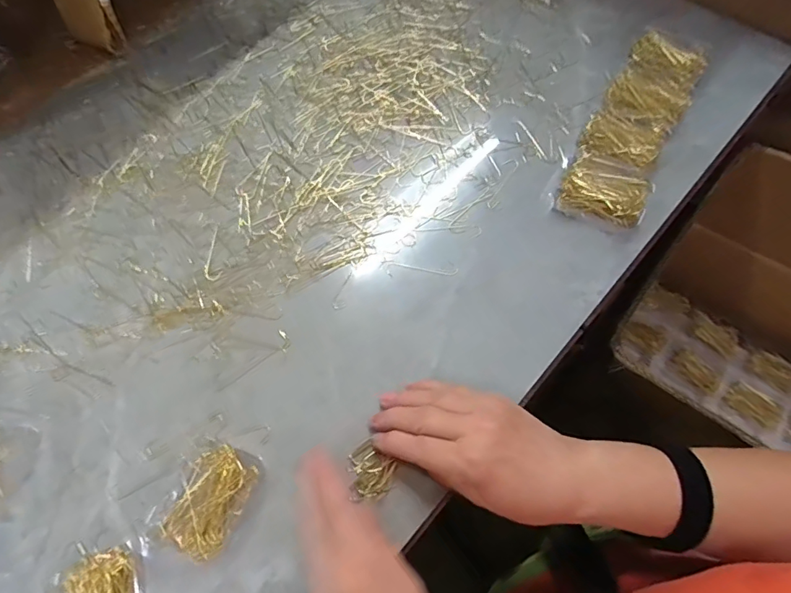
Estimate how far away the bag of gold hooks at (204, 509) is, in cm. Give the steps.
Edge pixels: (237, 449), (183, 553)
Actual span ≈ 8.3 cm
Span in pixels = sqrt((237 - 183)^2 + (553 - 449)^2) = 117 px
Focal length ≈ 480 px
Depth = focal length * actual span / span in pixels = 480 * 8.3 / 117 = 34.1 cm
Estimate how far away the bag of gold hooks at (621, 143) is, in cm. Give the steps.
Edge pixels: (582, 132), (661, 148)
Actual span ≈ 7.6 cm
Span in pixels = sqrt((661 - 582)^2 + (148 - 132)^2) = 81 px
Depth = focal length * actual span / span in pixels = 480 * 7.6 / 81 = 45.0 cm
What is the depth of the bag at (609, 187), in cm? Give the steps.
Edge pixels: (561, 180), (646, 204)
Actual span ≈ 7.8 cm
Span in pixels = sqrt((646 - 561)^2 + (204 - 180)^2) = 88 px
Depth = focal length * actual span / span in pixels = 480 * 7.8 / 88 = 42.5 cm
